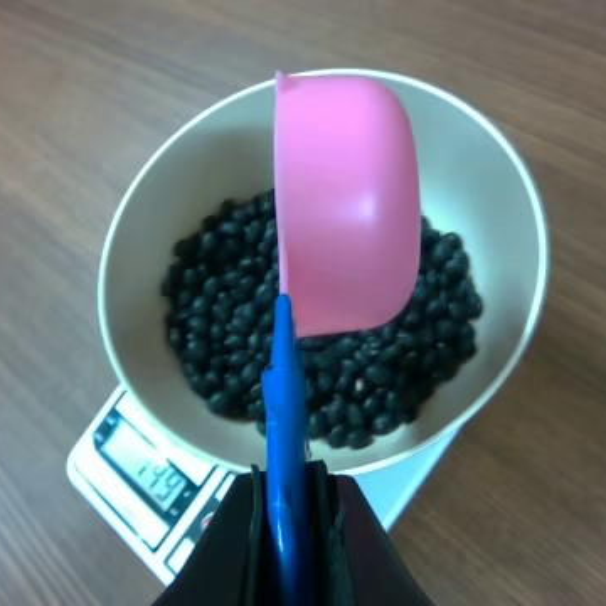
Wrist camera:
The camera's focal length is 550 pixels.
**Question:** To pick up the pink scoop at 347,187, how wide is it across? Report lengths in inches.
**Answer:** roughly 1.3 inches

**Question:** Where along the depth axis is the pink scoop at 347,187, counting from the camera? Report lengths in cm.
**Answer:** roughly 12.4 centimeters

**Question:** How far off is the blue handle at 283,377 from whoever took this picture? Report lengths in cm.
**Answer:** roughly 9.0 centimeters

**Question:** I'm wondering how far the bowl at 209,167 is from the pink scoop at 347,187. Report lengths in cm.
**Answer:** roughly 14.4 centimeters

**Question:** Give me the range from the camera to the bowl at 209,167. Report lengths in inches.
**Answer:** roughly 10.0 inches

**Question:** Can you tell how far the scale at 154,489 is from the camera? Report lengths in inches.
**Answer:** roughly 10.6 inches

